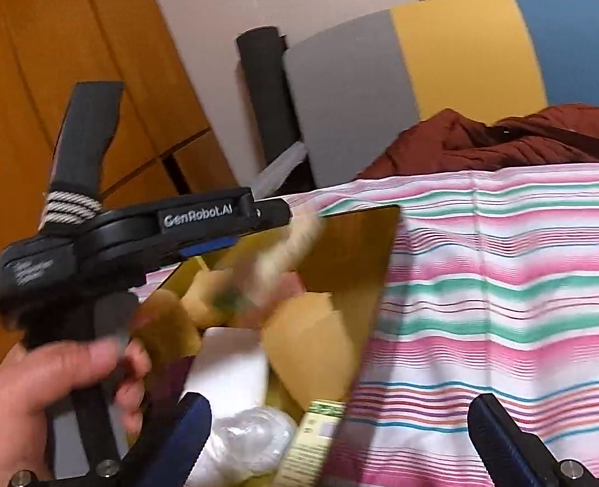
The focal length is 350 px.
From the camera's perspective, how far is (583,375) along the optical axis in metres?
0.141

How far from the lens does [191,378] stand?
0.220 m

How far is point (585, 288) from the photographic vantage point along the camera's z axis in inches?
7.51

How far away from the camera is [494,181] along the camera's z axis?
15.42 inches

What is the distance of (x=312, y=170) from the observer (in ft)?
3.634

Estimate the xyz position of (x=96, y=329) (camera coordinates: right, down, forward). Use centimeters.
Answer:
(-9.4, 3.5, 13.4)

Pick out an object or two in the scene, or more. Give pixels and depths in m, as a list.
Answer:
- green-labelled packet (309, 452): 0.142 m
- plastic-wrapped ball (245, 441): 0.160 m
- striped tabletop (537, 354): 0.174 m
- white block (229, 371): 0.226 m

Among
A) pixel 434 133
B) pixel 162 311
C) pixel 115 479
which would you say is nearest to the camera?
pixel 115 479

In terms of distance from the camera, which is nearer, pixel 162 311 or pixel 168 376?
pixel 168 376

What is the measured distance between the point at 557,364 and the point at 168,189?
1.250 metres

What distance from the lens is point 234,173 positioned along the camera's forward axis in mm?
1580

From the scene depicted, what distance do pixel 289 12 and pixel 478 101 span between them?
2.538ft

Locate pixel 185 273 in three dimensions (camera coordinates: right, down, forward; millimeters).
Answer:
(-140, 33, 410)

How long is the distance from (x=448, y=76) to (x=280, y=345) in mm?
912

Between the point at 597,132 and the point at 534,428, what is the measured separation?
0.550 metres

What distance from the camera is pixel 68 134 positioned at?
0.121 m

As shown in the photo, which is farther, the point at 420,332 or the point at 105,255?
the point at 420,332

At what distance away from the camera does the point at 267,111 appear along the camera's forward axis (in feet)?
3.840
